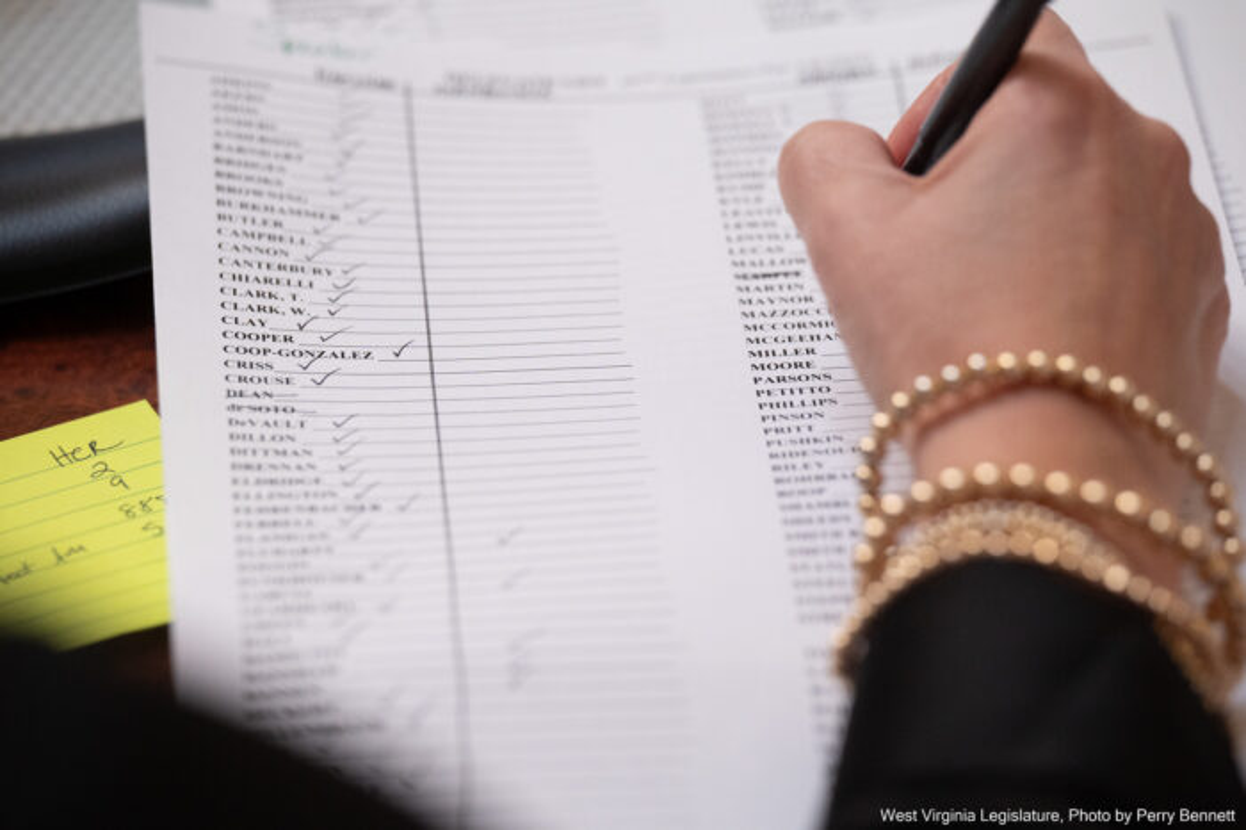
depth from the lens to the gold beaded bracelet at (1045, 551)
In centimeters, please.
28.7
